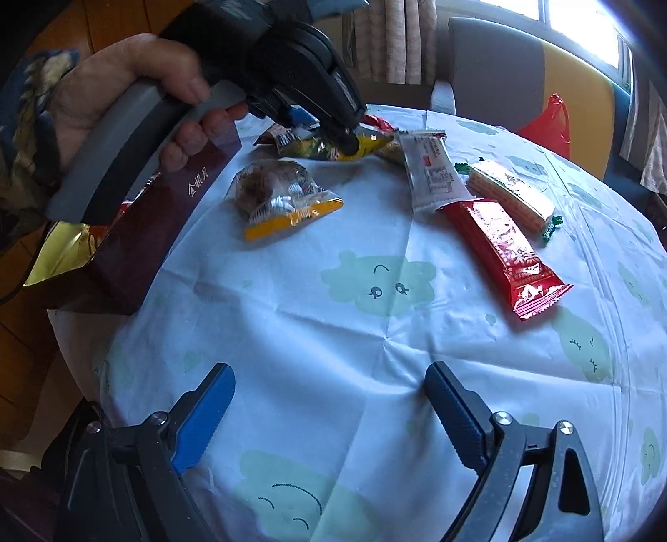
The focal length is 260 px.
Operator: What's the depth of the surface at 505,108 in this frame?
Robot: 0.590 meters from the camera.
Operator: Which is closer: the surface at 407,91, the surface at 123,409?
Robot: The surface at 123,409, by the look of it.
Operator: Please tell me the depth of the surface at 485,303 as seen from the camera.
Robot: 0.130 meters or so.
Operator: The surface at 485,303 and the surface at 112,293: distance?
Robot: They're about 0.235 meters apart.
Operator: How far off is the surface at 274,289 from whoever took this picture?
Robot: The depth is 0.149 meters.
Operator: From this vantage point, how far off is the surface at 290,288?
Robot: About 0.149 meters from the camera.
